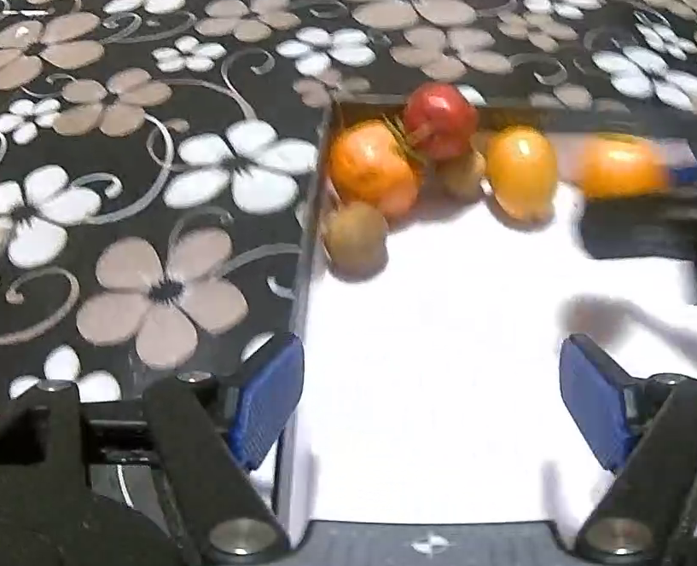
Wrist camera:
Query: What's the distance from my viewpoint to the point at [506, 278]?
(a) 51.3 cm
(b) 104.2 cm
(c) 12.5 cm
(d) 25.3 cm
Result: d
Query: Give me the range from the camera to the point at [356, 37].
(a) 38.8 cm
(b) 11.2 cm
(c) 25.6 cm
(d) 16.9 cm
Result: a
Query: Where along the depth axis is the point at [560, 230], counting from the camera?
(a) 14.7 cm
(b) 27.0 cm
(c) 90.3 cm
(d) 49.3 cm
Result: b
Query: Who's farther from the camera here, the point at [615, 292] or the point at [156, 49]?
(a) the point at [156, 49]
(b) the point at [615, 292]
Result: a
